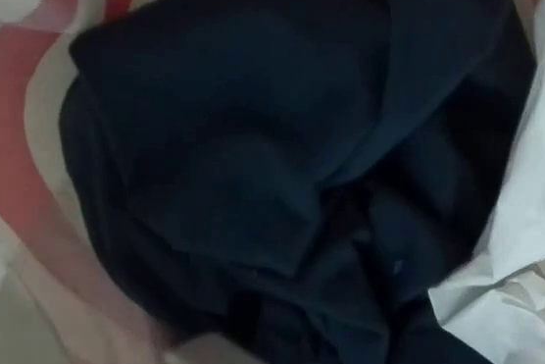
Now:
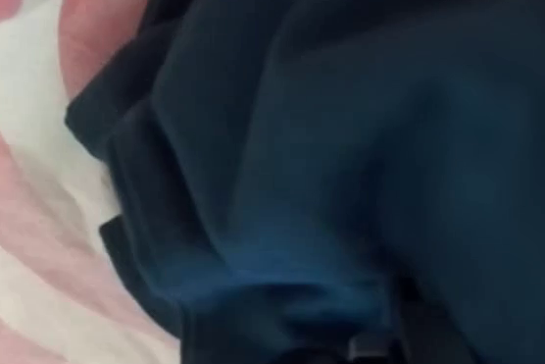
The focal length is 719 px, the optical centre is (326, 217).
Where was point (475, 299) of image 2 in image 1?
moved
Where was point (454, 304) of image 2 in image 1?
moved
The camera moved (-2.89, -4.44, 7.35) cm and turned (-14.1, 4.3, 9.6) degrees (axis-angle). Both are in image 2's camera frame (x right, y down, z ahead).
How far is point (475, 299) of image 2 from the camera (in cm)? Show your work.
Same point in image 1: it moved, so can't triangulate
Depth by eye ~ 11.3 cm
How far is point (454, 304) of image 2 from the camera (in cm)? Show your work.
Same point in image 1: it moved, so can't triangulate
Depth by eye ~ 11.5 cm
